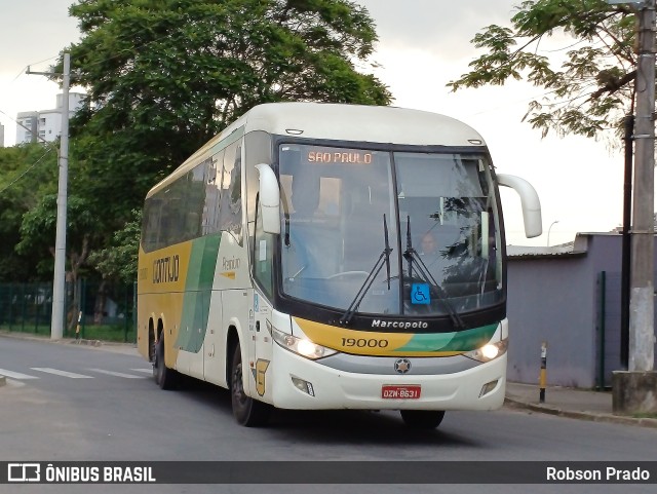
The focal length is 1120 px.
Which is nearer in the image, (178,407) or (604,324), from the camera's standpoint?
(178,407)

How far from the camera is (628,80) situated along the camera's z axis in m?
17.5

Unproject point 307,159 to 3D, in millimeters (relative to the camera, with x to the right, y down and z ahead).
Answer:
(-232, -964, 12383)

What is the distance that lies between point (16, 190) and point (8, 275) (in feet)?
20.0

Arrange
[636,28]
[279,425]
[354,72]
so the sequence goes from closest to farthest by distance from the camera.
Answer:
[279,425]
[636,28]
[354,72]

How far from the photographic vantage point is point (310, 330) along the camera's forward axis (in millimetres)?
11742

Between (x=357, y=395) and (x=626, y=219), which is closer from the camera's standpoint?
(x=357, y=395)

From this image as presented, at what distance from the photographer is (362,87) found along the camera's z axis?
127 feet

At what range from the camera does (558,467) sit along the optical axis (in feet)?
35.4

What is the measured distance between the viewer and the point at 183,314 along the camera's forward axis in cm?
1791

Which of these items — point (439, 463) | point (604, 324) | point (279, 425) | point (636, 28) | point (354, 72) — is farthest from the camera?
point (354, 72)

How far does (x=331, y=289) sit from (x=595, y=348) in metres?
9.90

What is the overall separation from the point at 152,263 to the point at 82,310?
875 inches

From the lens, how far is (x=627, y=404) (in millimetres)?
15750

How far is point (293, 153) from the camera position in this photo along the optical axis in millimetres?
12391

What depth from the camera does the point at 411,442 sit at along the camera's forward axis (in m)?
12.7

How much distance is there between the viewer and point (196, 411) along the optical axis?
15.8 m

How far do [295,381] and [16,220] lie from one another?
150ft

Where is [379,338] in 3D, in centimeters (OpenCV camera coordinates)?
(53, 95, 1171)

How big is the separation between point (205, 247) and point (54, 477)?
6697 millimetres

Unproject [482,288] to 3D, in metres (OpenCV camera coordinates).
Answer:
(1.69, 0.45, 12.27)

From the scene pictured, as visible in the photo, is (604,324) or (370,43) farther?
(370,43)

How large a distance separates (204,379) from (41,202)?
3475 cm
